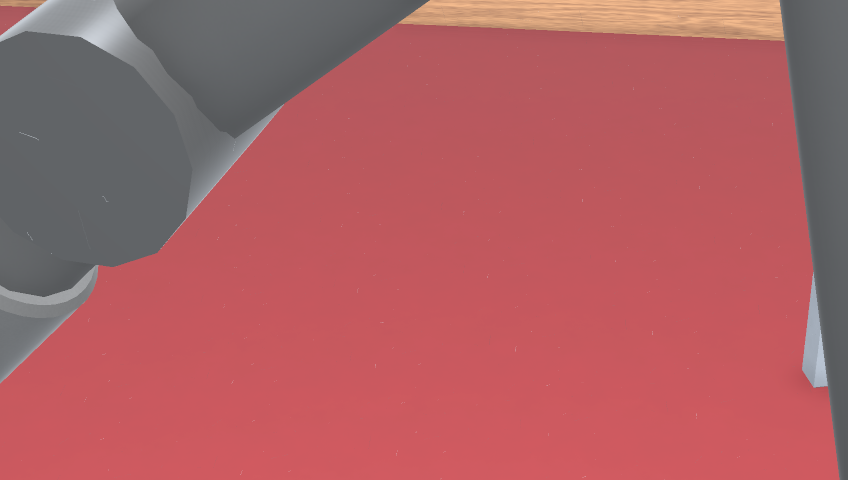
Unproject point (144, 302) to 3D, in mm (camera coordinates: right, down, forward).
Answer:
(-428, 96, 2382)

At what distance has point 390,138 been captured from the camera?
2840mm

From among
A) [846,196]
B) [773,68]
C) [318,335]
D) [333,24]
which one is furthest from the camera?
[773,68]

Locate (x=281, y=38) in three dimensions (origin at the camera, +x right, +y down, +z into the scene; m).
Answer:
(-0.038, -0.054, 0.416)

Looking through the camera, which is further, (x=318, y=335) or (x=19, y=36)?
(x=318, y=335)

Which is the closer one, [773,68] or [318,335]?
[318,335]

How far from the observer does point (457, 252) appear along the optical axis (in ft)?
8.15

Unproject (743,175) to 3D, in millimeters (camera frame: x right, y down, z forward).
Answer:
(550, -111, 2680)

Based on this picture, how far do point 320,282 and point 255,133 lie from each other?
193.9cm

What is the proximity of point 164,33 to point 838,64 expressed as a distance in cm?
18.0

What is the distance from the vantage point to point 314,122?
2.91 meters

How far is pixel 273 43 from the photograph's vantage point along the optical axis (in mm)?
418

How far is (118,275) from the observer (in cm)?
245.2

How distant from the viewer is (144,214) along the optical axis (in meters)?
0.45

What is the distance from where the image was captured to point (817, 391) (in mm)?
2137

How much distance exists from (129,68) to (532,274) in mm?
2016

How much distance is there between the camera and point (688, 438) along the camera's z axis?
2.06m

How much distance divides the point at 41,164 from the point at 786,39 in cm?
21.1

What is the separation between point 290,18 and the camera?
41.2 centimetres

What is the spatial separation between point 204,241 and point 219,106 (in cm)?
212.0

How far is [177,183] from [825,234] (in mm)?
177

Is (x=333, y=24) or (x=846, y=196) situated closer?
(x=846, y=196)

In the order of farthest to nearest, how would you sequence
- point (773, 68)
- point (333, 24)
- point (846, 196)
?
point (773, 68) → point (333, 24) → point (846, 196)
